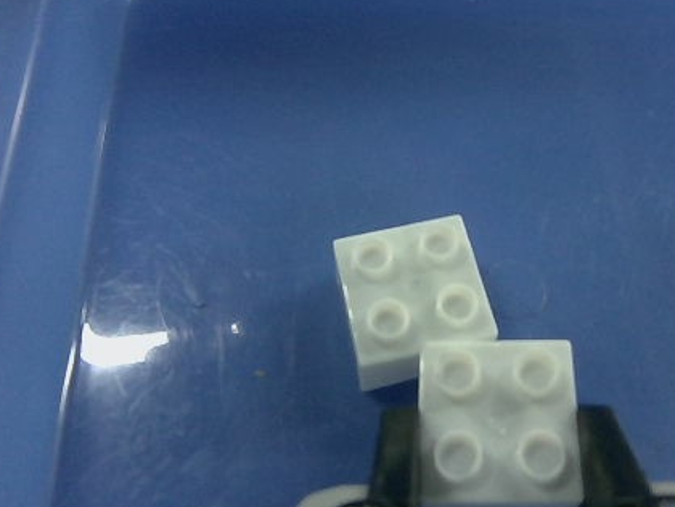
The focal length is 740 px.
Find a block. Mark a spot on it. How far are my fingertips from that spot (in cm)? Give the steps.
Where the fingertips would meet: pixel (498, 457), depth: about 16.0 cm
Block: pixel (412, 280), depth: about 17.1 cm
Ahead = object depth - fingertip depth = 17.1 - 16.0 = 1.1 cm
Right of the fingertips: about -1.9 cm
Down from the fingertips: about -3.6 cm
Distance = sqrt(ahead^2 + right^2 + down^2) = sqrt(1.1^2 + (-1.9)^2 + (-3.6)^2) = 4.2 cm
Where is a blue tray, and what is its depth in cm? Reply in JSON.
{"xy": [669, 74], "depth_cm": 23.7}
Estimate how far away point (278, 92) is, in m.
0.222
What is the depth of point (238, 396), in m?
0.174
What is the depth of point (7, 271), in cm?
16.6
